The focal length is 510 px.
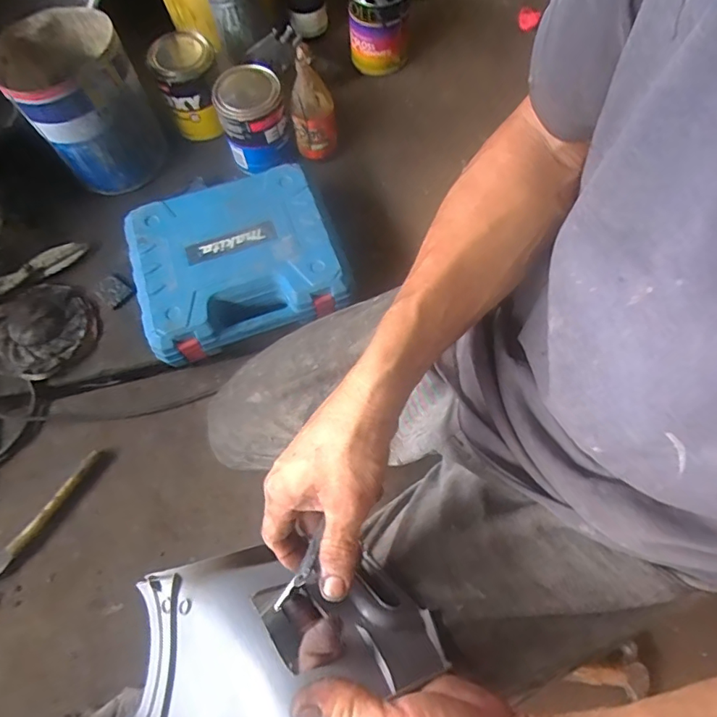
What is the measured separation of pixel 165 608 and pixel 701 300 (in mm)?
385

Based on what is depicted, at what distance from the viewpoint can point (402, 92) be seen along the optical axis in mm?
879

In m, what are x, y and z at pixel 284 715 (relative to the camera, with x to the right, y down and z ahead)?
(-0.040, 0.194, 0.274)

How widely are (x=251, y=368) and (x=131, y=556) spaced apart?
29.3 centimetres

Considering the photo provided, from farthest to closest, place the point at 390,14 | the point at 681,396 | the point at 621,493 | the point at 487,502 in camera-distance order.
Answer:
the point at 390,14 > the point at 487,502 > the point at 621,493 > the point at 681,396

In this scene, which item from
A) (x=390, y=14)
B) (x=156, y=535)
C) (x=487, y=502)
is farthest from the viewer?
(x=390, y=14)

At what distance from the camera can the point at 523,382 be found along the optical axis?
365 millimetres

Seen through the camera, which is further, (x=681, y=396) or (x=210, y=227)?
(x=210, y=227)

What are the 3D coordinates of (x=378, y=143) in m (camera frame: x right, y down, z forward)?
(0.033, -0.356, 0.839)

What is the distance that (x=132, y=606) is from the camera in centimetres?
60.7

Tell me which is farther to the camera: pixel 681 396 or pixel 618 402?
pixel 618 402

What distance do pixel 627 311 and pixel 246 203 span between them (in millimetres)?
546

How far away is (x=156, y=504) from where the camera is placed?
656 millimetres

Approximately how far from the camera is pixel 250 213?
2.298ft

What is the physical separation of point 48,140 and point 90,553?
590 mm

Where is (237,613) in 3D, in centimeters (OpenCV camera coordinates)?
(-7.8, 16.5, 32.9)

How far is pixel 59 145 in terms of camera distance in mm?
735

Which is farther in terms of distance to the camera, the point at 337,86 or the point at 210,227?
the point at 337,86

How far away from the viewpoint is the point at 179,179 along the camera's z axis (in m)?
0.871

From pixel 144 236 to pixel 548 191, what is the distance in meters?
0.557

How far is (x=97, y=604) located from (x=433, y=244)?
580 millimetres

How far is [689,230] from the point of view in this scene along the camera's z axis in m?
0.250

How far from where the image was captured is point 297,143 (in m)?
0.790
